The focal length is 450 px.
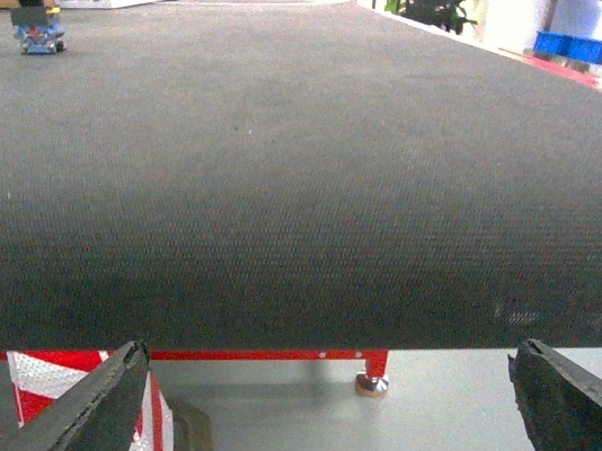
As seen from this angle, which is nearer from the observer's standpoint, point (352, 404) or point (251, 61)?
point (251, 61)

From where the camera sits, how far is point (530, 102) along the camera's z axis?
0.300 metres

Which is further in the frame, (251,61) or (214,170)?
(251,61)

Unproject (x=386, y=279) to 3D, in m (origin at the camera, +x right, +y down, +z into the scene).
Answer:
(0.032, 0.020, 0.172)

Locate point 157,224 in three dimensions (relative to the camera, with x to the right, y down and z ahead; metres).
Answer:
(-0.053, 0.000, 0.166)

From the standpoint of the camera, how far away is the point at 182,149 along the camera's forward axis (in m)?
0.208

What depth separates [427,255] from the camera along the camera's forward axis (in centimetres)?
17.3

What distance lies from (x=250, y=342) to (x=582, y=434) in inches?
4.91

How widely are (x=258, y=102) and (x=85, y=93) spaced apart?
11.7 centimetres

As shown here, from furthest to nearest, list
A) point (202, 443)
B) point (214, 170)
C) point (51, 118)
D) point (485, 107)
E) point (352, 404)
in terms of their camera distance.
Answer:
point (352, 404) > point (202, 443) > point (485, 107) > point (51, 118) > point (214, 170)

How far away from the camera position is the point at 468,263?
175 mm

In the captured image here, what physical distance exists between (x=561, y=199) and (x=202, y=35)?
0.507m

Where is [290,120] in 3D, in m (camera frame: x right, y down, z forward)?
(-0.006, -0.057, 0.251)

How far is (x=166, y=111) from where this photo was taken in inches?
10.30

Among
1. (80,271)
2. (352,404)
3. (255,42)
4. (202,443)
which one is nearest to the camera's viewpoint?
(80,271)

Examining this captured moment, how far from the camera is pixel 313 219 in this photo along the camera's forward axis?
0.175m

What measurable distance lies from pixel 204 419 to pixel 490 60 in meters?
0.883

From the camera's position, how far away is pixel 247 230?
0.559 ft

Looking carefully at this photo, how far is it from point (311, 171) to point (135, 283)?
0.083 meters

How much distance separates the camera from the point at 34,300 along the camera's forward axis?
16.5cm

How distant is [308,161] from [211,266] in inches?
2.55

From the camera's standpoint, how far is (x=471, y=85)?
34.3cm

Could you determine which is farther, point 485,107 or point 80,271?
point 485,107
